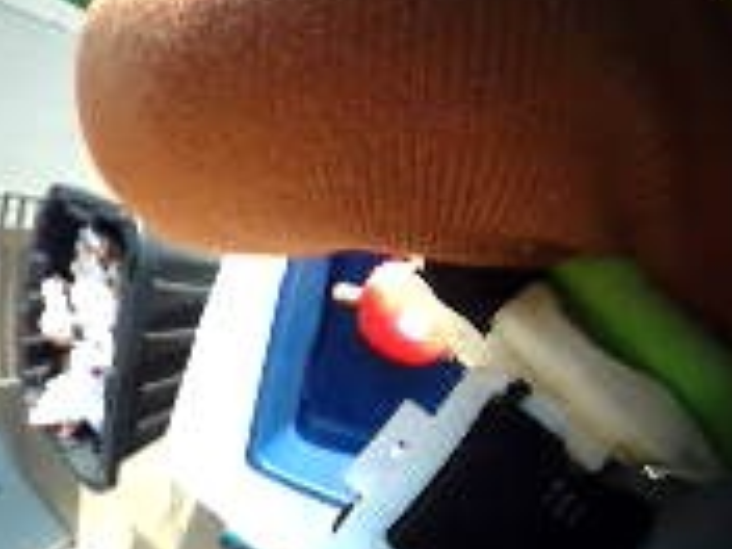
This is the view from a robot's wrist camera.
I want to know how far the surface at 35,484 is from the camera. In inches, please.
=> About 57.9 inches.
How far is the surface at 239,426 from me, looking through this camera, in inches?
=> About 12.3 inches.
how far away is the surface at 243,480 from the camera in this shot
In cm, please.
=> About 30.9 centimetres.
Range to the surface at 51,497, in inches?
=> About 55.8 inches.
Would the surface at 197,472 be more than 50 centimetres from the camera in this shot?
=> Nope.
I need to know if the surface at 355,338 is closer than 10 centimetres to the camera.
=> Nope.
